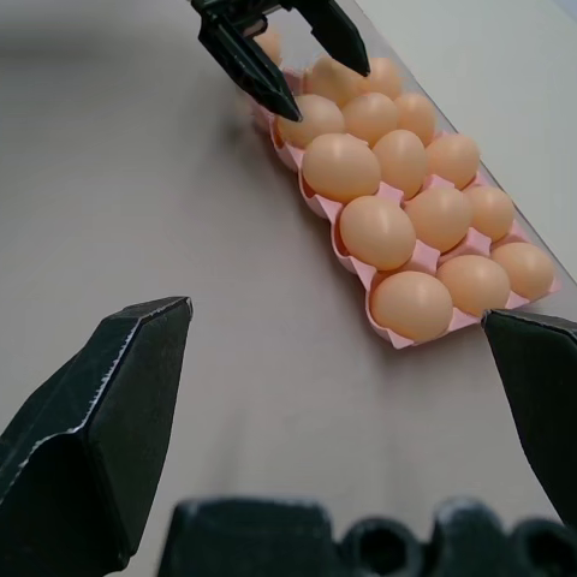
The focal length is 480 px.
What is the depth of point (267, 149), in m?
0.34
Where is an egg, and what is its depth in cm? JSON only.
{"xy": [527, 265], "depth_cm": 29.1}
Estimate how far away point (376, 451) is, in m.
0.23
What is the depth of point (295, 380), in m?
0.24
